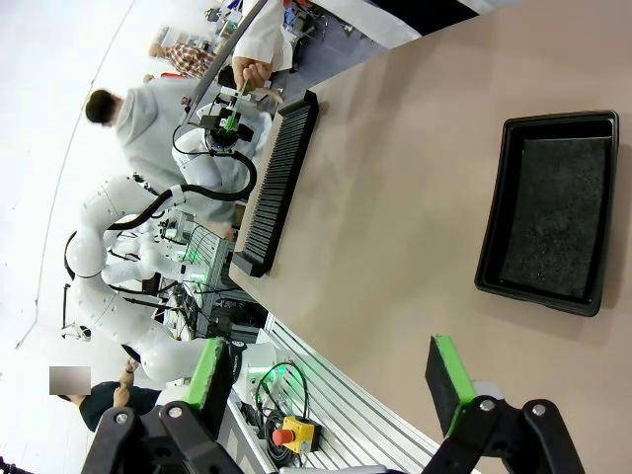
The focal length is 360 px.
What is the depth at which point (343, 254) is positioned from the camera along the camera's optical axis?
61.0 cm

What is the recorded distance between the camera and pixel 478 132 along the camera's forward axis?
40.7cm

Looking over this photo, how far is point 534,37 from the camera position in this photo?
34.0cm

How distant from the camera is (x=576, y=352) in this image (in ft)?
0.808

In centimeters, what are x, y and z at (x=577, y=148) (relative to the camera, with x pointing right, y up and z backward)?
(25.9, 9.5, -27.9)

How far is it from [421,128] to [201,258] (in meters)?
1.955

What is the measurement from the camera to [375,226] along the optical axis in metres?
0.550

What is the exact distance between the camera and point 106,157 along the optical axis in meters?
4.100

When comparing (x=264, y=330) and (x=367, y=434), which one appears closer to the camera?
(x=367, y=434)

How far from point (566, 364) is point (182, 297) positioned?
241.6 centimetres

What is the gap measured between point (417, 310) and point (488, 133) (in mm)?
241

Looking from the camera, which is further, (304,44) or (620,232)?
(304,44)

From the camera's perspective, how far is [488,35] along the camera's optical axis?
413 millimetres

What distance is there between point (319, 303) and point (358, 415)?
0.880 feet

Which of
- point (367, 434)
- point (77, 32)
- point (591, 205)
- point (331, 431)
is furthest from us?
point (77, 32)

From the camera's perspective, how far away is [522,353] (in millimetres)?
294

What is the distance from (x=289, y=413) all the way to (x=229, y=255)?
1.281 m

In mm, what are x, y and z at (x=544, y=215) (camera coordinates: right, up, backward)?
(226, 28, -303)

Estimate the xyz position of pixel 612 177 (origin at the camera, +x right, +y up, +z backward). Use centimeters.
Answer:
(25.5, 5.8, -22.8)

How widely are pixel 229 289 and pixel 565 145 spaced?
1956 millimetres

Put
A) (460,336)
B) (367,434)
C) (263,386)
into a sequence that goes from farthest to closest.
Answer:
(263,386) > (367,434) > (460,336)

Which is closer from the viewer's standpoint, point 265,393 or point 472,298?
point 472,298

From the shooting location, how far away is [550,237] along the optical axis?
0.293 m
